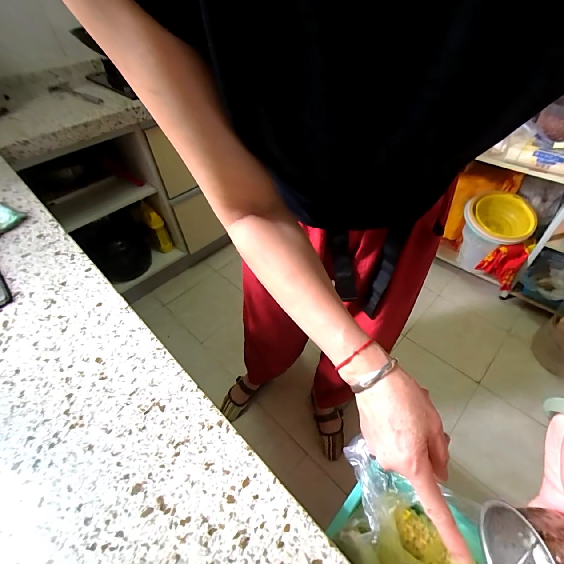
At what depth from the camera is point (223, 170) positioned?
0.28 meters

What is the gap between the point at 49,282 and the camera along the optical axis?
1.534ft

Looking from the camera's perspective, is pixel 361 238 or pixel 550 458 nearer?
pixel 550 458

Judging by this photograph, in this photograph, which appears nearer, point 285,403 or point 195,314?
point 285,403

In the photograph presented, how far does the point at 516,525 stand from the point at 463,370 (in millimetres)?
1036

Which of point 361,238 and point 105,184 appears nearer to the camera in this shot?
point 361,238

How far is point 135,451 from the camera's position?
1.000ft

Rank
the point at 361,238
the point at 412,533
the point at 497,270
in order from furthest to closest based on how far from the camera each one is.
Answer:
the point at 497,270
the point at 361,238
the point at 412,533

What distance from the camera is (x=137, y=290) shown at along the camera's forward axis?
131.8 centimetres

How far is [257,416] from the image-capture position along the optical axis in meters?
1.06

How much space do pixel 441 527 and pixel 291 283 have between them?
0.24 m

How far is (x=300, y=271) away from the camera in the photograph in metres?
0.31

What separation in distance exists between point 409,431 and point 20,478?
14.09 inches

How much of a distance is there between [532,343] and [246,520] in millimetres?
1369

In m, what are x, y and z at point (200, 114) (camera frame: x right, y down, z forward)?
(-0.063, -0.131, 0.240)

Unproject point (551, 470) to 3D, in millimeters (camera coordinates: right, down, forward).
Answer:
(222, 156, 250)

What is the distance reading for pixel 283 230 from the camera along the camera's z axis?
329 mm

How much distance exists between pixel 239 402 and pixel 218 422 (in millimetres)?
815

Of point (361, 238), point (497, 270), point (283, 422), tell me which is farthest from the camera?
point (497, 270)

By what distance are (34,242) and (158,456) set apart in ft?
1.49

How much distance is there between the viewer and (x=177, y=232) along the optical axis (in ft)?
4.66

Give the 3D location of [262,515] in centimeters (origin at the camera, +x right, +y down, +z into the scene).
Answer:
(-1.6, 19.7, 26.4)

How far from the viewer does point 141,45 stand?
0.664 ft
